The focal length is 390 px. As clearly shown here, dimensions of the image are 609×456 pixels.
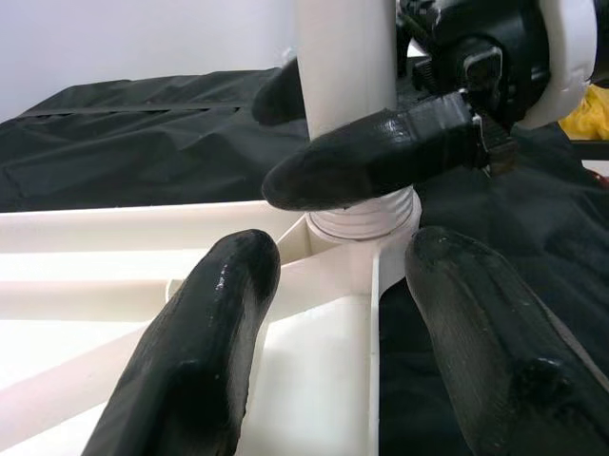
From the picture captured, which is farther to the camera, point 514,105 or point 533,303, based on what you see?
point 514,105

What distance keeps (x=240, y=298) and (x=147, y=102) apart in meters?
0.437

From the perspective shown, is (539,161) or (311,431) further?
(539,161)

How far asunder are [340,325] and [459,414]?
9.4cm

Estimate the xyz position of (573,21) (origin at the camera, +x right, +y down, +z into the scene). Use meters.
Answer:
(0.076, -0.060, 0.111)

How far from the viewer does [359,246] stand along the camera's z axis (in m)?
0.168

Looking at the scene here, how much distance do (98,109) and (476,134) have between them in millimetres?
448

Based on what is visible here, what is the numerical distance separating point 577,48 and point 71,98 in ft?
1.753

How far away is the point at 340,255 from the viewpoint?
172 millimetres

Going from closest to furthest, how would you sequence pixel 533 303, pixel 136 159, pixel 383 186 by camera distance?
pixel 533 303
pixel 383 186
pixel 136 159

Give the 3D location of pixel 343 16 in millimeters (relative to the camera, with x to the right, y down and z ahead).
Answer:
(12, -70, 127)

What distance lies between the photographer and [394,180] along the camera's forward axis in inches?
4.56

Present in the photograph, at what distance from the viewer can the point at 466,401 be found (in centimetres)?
6.9

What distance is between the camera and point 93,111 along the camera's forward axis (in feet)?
1.428

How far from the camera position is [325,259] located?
0.565ft

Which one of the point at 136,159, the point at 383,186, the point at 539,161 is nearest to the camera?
the point at 383,186

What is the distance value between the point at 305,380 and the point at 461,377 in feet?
0.294

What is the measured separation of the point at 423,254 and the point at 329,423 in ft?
0.266

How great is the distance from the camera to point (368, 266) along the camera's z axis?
0.567 ft

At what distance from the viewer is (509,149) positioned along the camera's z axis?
0.117 metres

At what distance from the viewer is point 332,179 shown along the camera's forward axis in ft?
0.390

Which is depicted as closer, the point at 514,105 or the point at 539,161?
the point at 514,105

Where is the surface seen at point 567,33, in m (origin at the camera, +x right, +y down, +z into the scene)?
(0.075, -0.057, 0.112)
